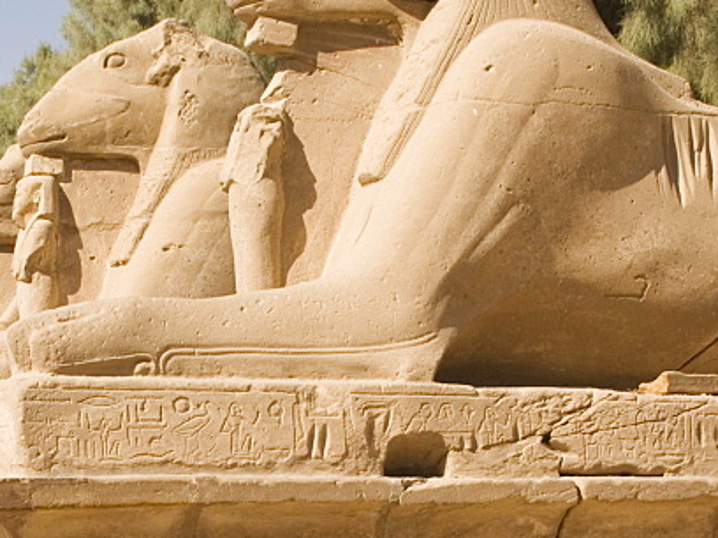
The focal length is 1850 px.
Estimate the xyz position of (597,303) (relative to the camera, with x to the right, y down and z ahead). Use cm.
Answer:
(57, 8, 445)

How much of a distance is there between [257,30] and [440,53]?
55 cm

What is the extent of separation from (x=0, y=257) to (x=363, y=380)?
168 inches

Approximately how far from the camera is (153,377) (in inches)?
153

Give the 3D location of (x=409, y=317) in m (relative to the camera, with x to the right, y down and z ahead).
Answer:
(0.11, 0.11, 4.16)

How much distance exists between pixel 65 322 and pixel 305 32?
1.29m

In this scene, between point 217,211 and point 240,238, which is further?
point 217,211

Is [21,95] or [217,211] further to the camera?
[21,95]

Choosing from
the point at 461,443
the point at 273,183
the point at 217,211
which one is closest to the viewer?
the point at 461,443

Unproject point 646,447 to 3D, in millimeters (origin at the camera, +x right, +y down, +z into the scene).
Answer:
(643, 399, 4149)

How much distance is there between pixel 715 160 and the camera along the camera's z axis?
4654 millimetres

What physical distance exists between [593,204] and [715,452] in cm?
67

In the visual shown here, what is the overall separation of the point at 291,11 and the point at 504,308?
1.05 meters

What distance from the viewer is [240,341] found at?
13.2 ft

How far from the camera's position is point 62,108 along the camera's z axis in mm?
6769

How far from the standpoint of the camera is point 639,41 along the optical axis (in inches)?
433

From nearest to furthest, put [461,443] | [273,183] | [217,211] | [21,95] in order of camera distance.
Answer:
[461,443]
[273,183]
[217,211]
[21,95]

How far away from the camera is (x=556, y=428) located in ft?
13.4

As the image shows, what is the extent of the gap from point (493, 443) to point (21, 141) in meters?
3.37

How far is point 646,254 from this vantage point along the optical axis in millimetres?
4487

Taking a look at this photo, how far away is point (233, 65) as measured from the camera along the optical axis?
653 centimetres

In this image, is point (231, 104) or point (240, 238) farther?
point (231, 104)

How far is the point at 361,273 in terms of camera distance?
13.8 ft
